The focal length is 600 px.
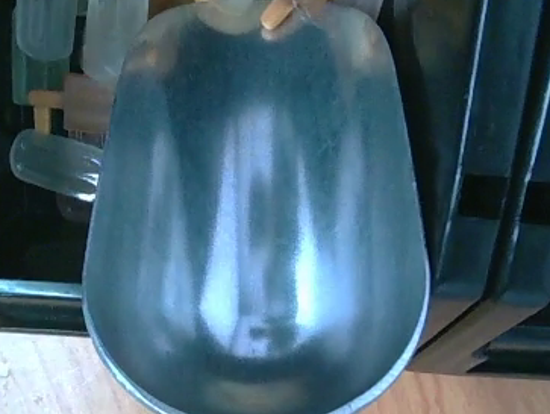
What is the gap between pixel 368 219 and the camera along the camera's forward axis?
107 mm

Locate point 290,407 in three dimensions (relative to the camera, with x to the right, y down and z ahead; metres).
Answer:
(0.002, 0.031, 0.089)

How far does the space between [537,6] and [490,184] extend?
2.7 cm

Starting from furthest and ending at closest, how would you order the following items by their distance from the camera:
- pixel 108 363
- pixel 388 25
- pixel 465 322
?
pixel 388 25, pixel 465 322, pixel 108 363

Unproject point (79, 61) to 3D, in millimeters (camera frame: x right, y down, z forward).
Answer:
(-53, -39, 163)

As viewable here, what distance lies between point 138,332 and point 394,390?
0.112 m

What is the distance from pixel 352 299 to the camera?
10.2 centimetres

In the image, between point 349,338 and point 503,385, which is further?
point 503,385

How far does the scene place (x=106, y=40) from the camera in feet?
0.521

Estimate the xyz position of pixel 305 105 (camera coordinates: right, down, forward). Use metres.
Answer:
(0.006, -0.021, 0.125)

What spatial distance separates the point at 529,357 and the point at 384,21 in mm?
90

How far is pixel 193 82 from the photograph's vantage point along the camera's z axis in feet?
0.426

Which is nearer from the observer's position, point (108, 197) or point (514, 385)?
point (108, 197)

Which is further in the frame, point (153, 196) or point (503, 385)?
point (503, 385)

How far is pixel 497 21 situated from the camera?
95mm

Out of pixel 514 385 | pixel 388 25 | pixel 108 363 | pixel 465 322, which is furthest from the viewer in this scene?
pixel 514 385

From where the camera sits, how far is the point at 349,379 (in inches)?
3.59

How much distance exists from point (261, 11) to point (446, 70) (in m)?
0.061

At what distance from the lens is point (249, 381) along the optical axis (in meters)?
0.096

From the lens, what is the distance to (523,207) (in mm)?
98

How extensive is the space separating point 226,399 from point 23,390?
122 millimetres

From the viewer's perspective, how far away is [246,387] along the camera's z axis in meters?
0.094
